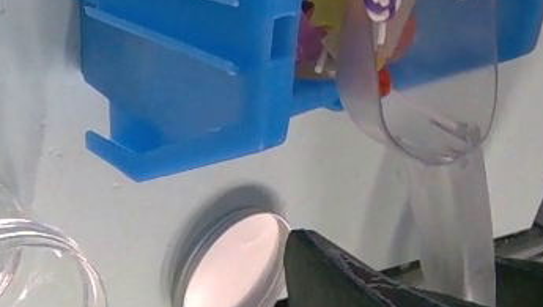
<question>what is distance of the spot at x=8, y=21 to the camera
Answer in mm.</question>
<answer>approximately 236 mm</answer>
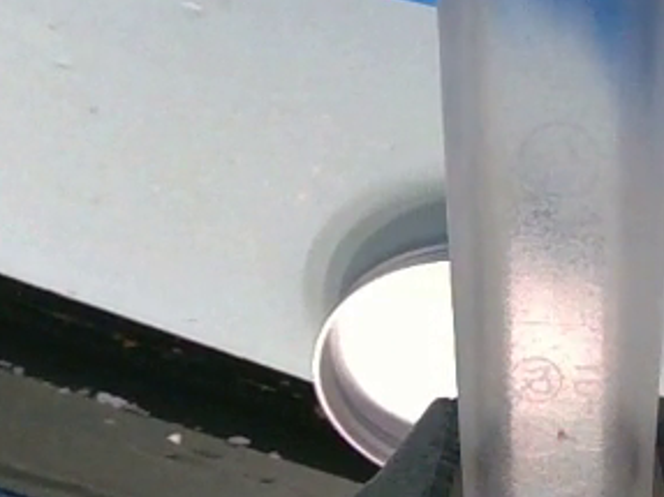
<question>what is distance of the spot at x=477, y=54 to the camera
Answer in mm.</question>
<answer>approximately 99 mm</answer>
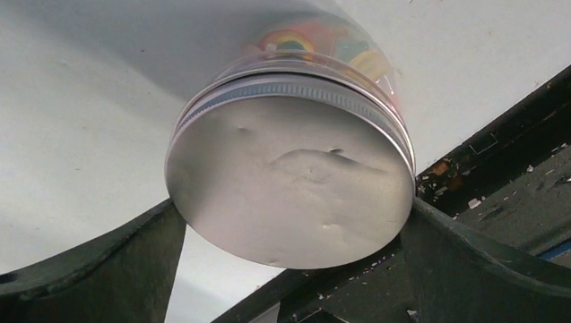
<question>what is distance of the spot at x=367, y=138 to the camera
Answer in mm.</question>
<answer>approximately 110 mm</answer>
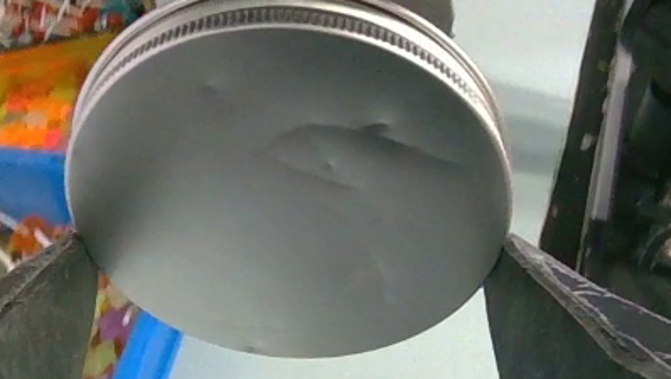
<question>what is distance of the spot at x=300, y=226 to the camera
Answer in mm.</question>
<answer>approximately 127 mm</answer>
